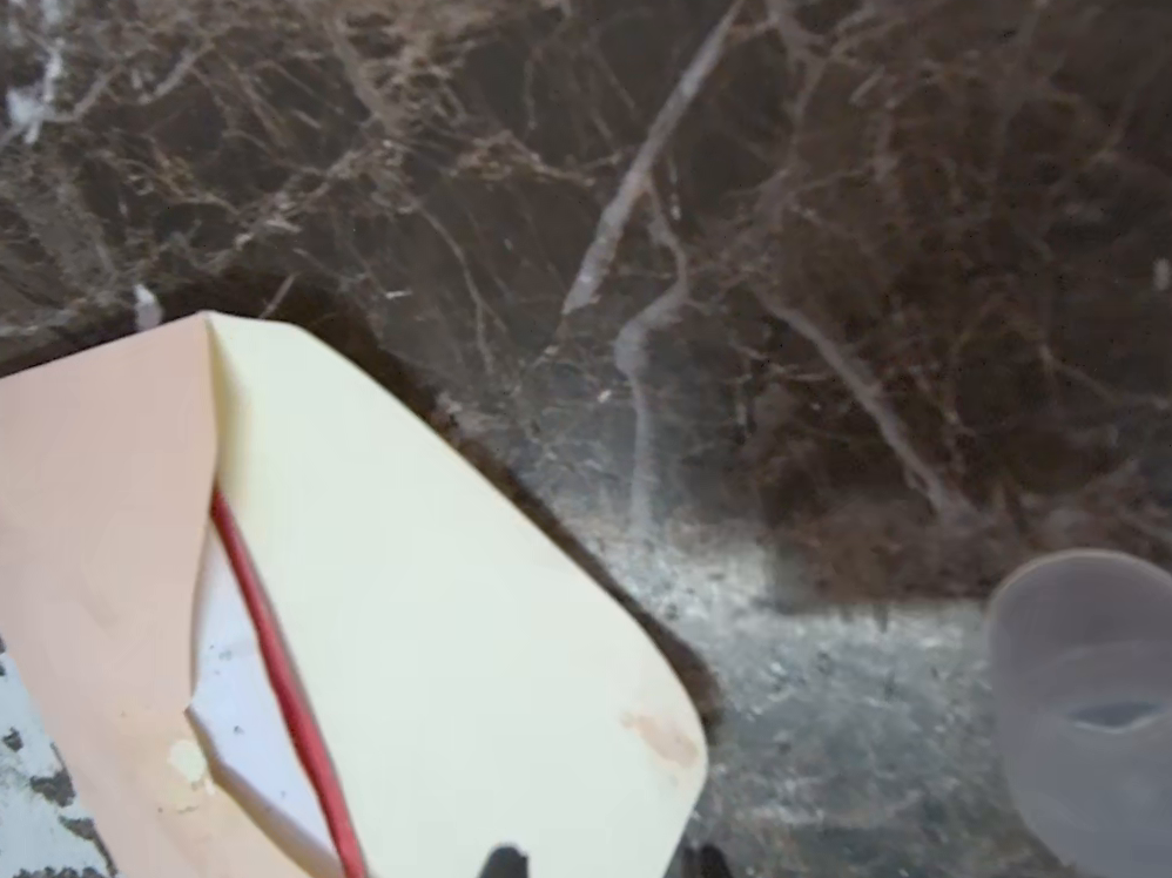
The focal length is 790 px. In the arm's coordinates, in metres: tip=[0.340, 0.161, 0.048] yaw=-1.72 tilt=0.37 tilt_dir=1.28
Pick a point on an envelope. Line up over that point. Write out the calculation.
Envelope: pixel (500, 707)
Where the gripper would land: (672, 618)
Error right in the image ~ -0.031 m
Error up in the image ~ -0.025 m
Image right, in the arm's axes = (cos(yaw), sin(yaw)) = (cos(-1.72), sin(-1.72)) = (-0.149, -0.989)
Image up, in the arm's axes = (-sin(yaw), cos(yaw)) = (0.989, -0.149)
Move = error right * image right + error up * image up = -0.031 * (-0.149, -0.989) + (-0.025) * (0.989, -0.149) = (-0.020, 0.034) m
Target = tip + move = (0.340, 0.161) + (-0.020, 0.034) = (0.320, 0.195) m
Length of the move = sqrt((-0.020)**2 + 0.034**2) = 0.039 m
Lined up before moving (within 0.02 m)? 0.039 >= 0.02, so no
